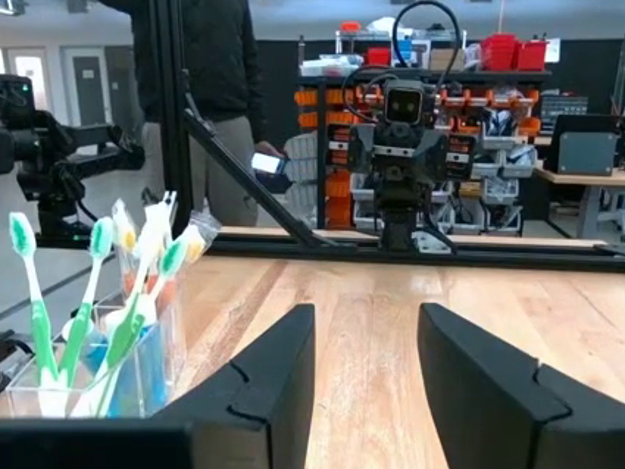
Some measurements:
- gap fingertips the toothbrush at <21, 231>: 32 centimetres
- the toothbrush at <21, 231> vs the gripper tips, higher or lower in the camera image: higher
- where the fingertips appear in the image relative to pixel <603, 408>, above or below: above
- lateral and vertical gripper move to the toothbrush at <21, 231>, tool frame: 22 centimetres left, 6 centimetres down
